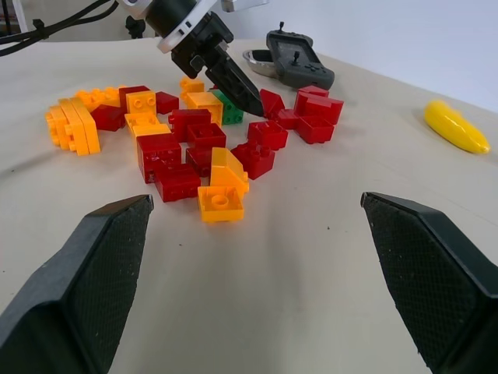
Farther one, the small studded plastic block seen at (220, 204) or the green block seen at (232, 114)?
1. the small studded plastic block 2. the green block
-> 2.
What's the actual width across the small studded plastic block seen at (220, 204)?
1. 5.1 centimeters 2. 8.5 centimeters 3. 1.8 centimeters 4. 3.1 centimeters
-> 4.
